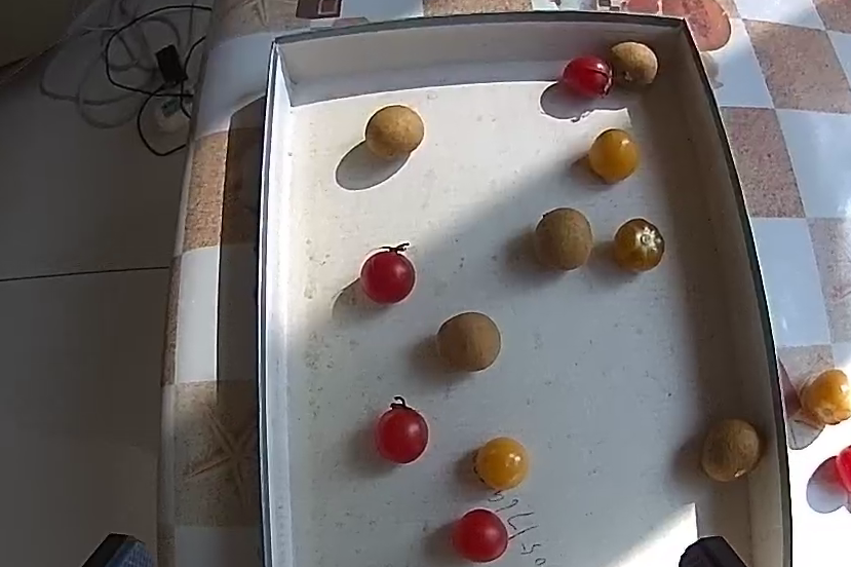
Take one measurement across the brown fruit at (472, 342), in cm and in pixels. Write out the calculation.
Actual size ≈ 2.6 cm
Edges: (436, 342), (500, 342)
Apparent size = 500 − 436 = 64 px
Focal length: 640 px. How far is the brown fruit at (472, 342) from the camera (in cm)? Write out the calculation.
Distance = focal length × actual size / apparent size = 640 × 2.6 / 64 = 26.0 cm
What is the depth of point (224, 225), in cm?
29.8
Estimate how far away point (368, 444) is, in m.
0.270
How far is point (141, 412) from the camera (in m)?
0.892
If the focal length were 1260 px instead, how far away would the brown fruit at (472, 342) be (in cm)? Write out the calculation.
Distance = focal length × actual size / apparent size = 1260 × 2.6 / 64 = 51.2 cm
